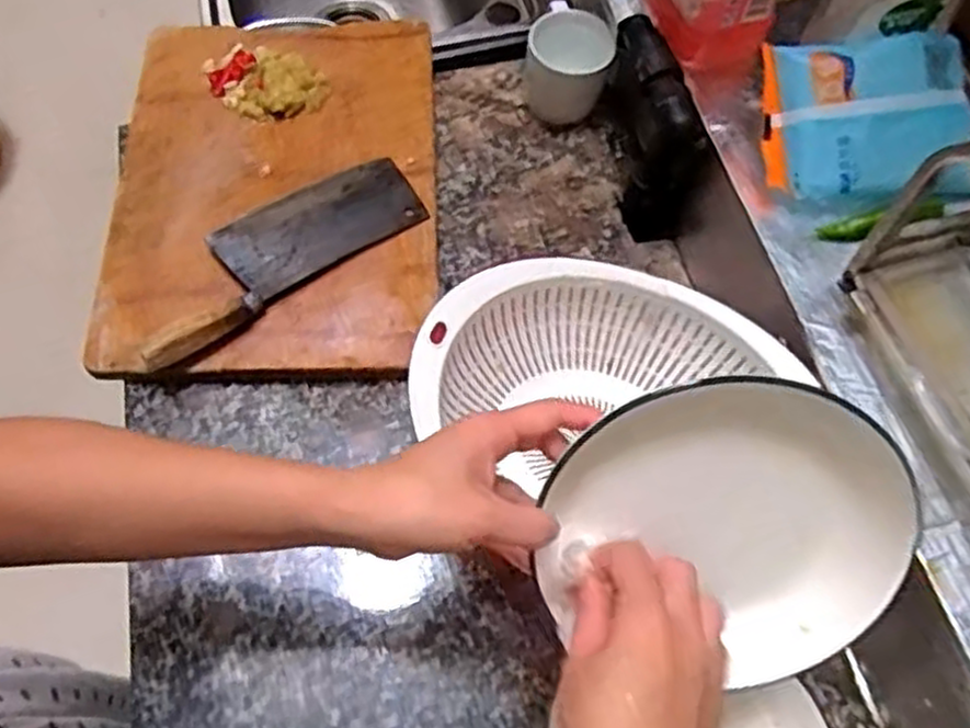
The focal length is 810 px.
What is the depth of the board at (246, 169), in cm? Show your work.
Opposite edges: (259, 30), (259, 375)
Physical span ~ 32.3 cm
Span in the image = 375 - 30 = 345 px
Distance = focal length * physical span / span in the image = 810 * 32.3 / 345 = 75.8 cm
